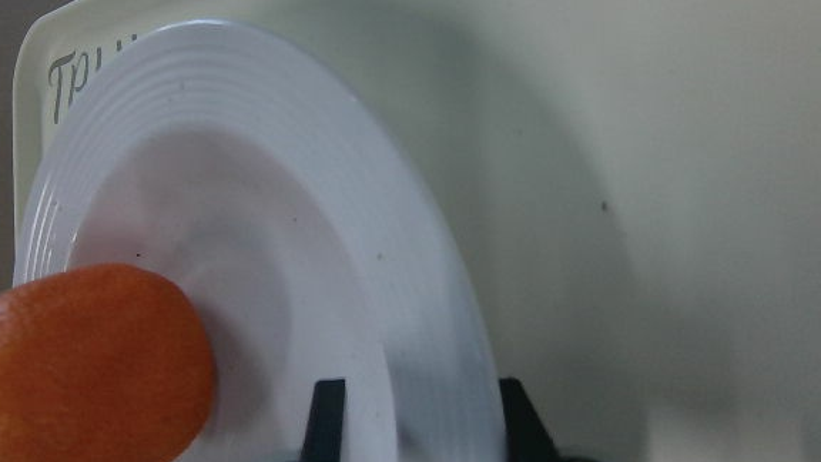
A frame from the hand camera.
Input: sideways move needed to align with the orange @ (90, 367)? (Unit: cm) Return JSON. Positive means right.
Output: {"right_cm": -8.7}
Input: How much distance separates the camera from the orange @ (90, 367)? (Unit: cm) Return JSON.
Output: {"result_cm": 17.8}
